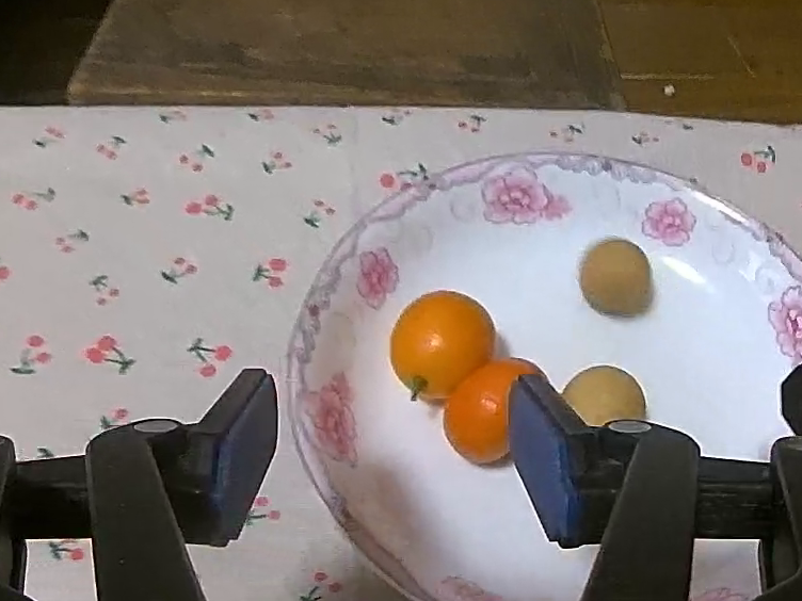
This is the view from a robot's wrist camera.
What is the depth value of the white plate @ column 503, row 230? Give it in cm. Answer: Approx. 29.5 centimeters
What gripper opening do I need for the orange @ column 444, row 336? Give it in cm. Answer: Approx. 3.3 centimeters
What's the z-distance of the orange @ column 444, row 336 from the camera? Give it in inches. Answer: Approx. 9.4 inches
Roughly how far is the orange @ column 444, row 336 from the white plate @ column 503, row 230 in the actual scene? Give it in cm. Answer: Approx. 6.9 centimeters
